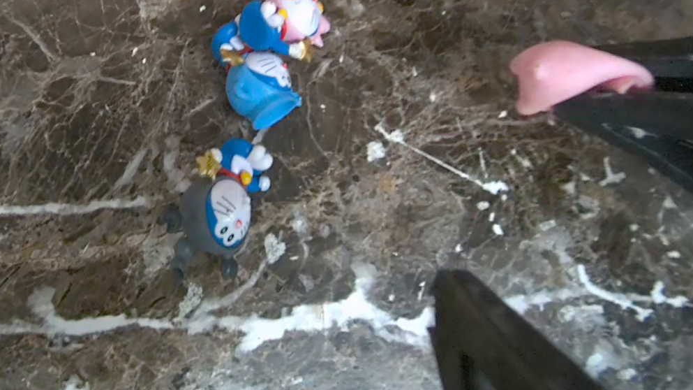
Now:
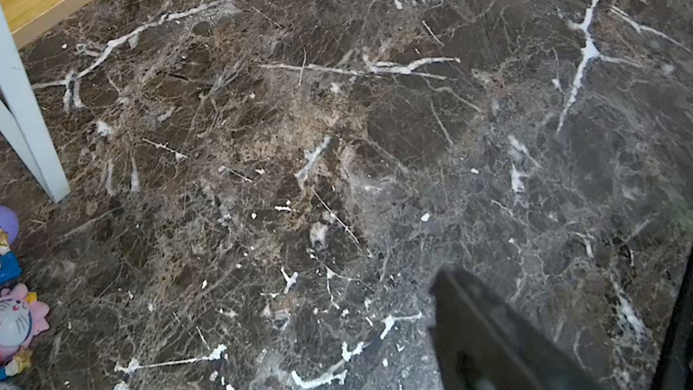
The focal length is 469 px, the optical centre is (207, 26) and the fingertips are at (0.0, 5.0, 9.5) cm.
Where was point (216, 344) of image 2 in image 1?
[496, 178]
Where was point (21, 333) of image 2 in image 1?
[310, 26]
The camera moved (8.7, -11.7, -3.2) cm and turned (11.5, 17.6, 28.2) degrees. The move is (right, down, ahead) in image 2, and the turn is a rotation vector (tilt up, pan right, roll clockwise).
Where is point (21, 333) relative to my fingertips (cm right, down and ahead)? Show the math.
Same point in image 1: (310, 26)
Lens distortion: small, but non-square pixels can throw off triangulation
Estimated depth: about 24.8 cm
Right of the camera: about -9.8 cm
Down from the camera: about 15.2 cm
From the fingertips = (right, down, depth) - fingertips = (-9.8, 15.2, 24.8) - (0.0, 5.0, 9.5) = (-9.8, 10.2, 15.3) cm
Between the fingers? no
